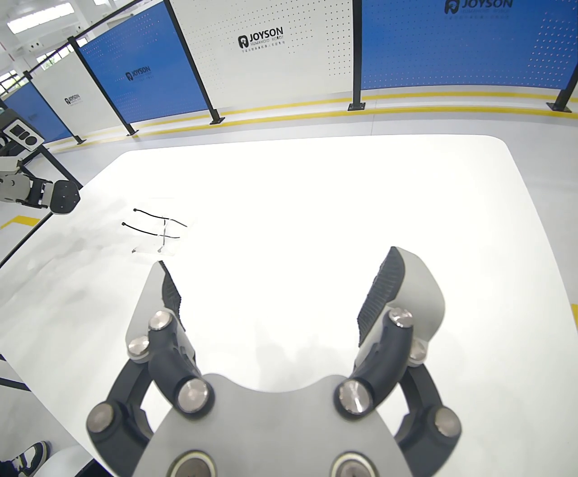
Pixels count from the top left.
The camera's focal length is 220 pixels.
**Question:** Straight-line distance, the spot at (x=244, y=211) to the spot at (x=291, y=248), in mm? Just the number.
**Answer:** 121

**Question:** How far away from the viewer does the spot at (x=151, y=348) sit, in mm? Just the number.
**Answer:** 74

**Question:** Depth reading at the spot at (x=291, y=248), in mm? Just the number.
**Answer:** 300

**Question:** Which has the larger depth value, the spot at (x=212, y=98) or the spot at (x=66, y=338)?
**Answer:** spot at (x=212, y=98)

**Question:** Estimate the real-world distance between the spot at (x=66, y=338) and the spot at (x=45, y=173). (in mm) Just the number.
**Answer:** 3307

